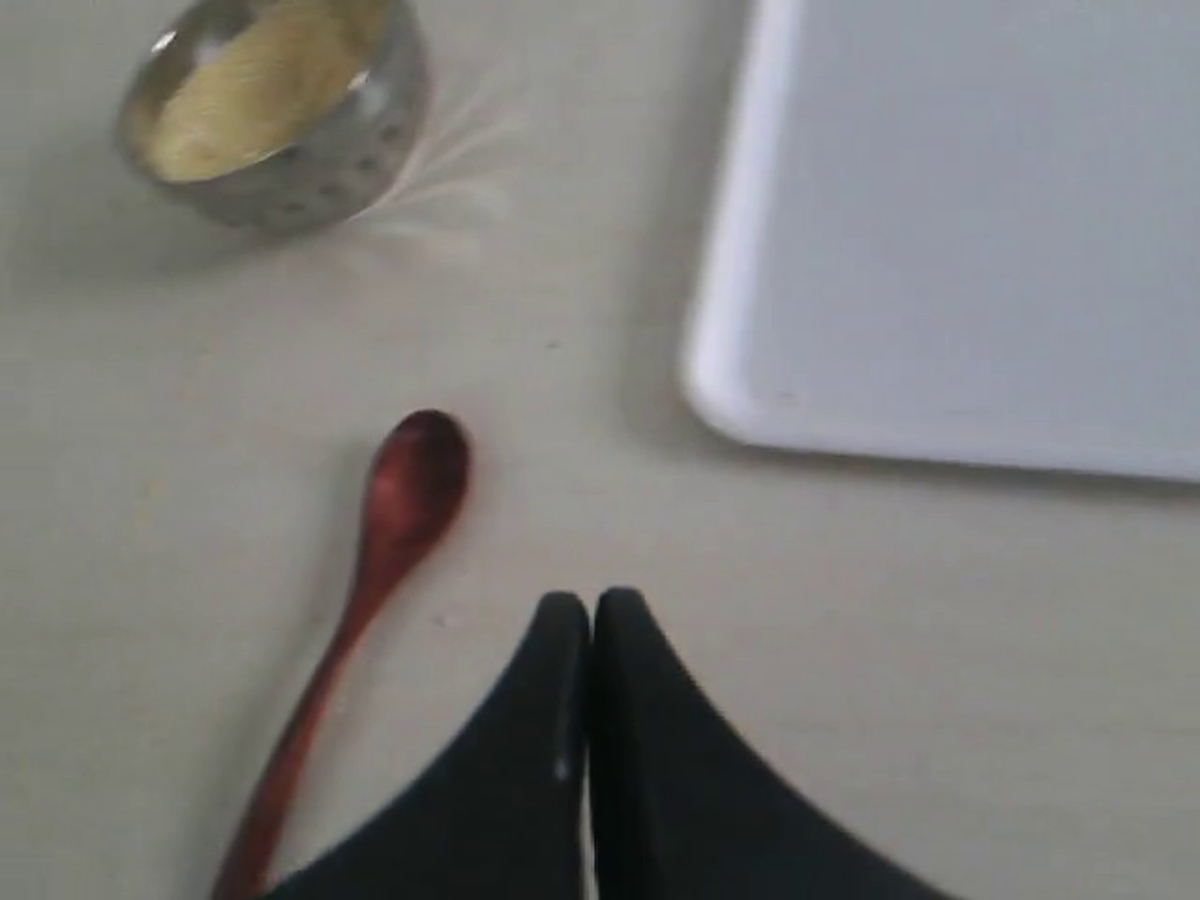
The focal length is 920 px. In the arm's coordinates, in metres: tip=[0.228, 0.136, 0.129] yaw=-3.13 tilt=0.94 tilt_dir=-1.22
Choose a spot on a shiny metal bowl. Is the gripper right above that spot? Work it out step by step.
Shiny metal bowl: pixel (319, 179)
Spot straight below the gripper: (814, 792)
Error right in the image ≈ -0.161 m
Error up in the image ≈ 0.227 m
Image right, in the arm's axes = (cos(yaw), sin(yaw)) = (cos(-3.13), sin(-3.13)) = (-1.000, -0.012)
Image up, in the arm's axes = (-sin(yaw), cos(yaw)) = (0.012, -1.000)
Move = error right × image right + error up × image up = -0.161 × (-1.000, -0.012) + 0.227 × (0.012, -1.000) = (0.164, -0.225) m
Goal = tip + move = (0.228, 0.136) + (0.164, -0.225) = (0.392, -0.089) m
Distance to move = √(0.164² + (-0.225)²) = 0.278 m
Lined up (within 0.02 m)? 0.278 ≥ 0.02, so no
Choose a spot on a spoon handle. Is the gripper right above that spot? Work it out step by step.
Spoon handle: pixel (248, 857)
Spot straight below the gripper: (814, 792)
Error right in the image ≈ -0.170 m
Error up in the image ≈ -0.012 m
Image right, in the arm's axes = (cos(yaw), sin(yaw)) = (cos(-3.13), sin(-3.13)) = (-1.000, -0.012)
Image up, in the arm's axes = (-sin(yaw), cos(yaw)) = (0.012, -1.000)
Move = error right × image right + error up × image up = -0.170 × (-1.000, -0.012) + (-0.012) × (0.012, -1.000) = (0.170, 0.014) m
Goal = tip + move = (0.228, 0.136) + (0.170, 0.014) = (0.398, 0.150) m
Distance to move = √(0.170² + 0.014²) = 0.171 m
Lined up (within 0.02 m)? 0.171 ≥ 0.02, so no
